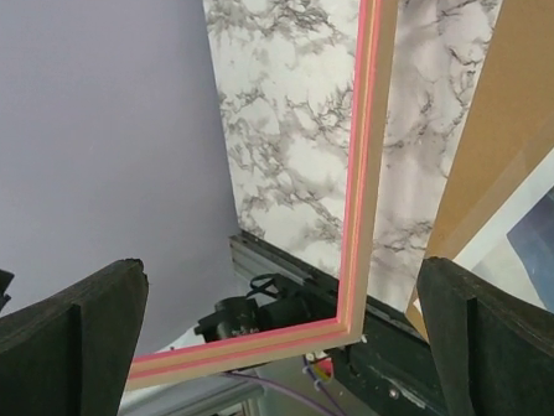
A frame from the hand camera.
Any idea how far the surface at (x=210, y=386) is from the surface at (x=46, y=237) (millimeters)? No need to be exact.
The distance is about 399 millimetres.
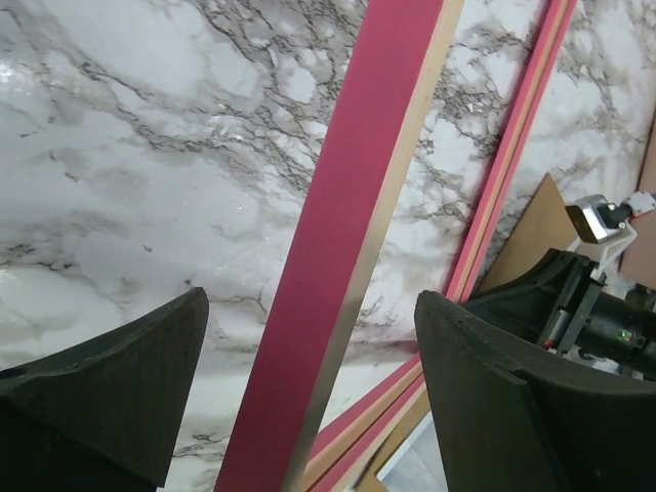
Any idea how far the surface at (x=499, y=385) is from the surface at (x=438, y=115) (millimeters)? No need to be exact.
The distance is about 296 millimetres.
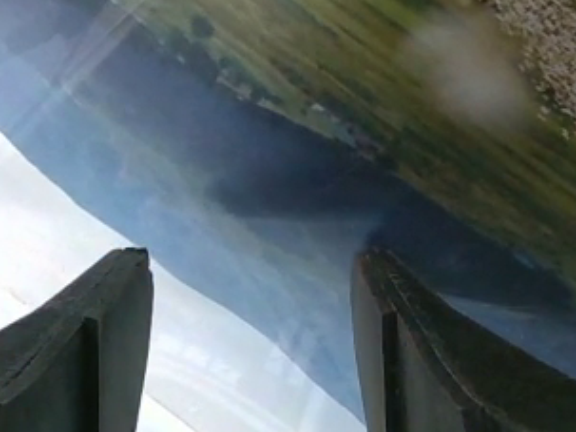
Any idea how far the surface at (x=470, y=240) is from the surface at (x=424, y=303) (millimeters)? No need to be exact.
The distance is about 24 millimetres.
